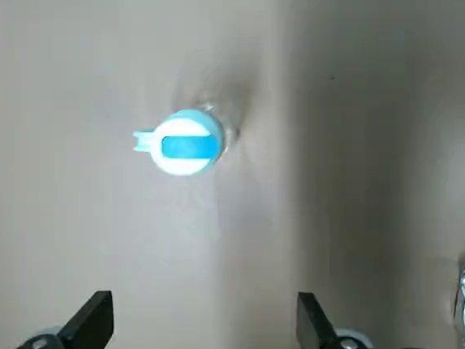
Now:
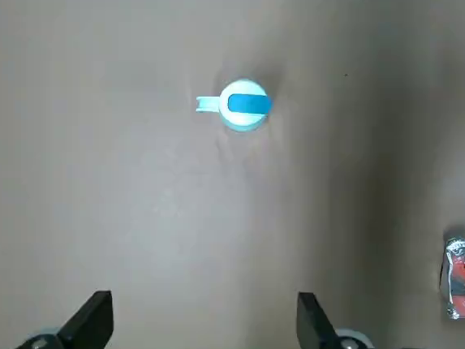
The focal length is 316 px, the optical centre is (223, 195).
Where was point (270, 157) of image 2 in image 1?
[245, 181]
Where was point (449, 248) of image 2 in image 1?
[464, 282]
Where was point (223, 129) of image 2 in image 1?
hidden
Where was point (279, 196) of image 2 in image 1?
[259, 226]
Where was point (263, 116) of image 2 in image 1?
[209, 161]
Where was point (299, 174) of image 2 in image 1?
[280, 199]
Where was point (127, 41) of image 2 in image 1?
[66, 56]
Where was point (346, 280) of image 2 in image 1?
[342, 314]
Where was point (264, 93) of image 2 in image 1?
[209, 130]
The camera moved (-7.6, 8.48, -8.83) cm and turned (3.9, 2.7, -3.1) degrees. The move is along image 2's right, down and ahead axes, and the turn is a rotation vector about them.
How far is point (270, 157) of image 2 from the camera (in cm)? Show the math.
Same point in image 1: (245, 181)
Lens distortion: small
Without the rotation = (245, 181) rotated by (-3.9, -2.7, 3.1) degrees = (230, 203)
Shift in y = 203 − 157 = 46 px
Pixels from centre = 203 − 195 = 8 px
Depth = (focal length × move down − pixels from centre × move ahead) / shift = (316 × 8.48 − 8 × (-8.83)) / 46 = (2679.68 − (-70.64)) / 46 = 2750.32 / 46 = 59.8 cm
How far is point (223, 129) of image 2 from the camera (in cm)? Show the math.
Same point in image 1: hidden, so can't triangulate
Estimated depth ≈ 58.2 cm
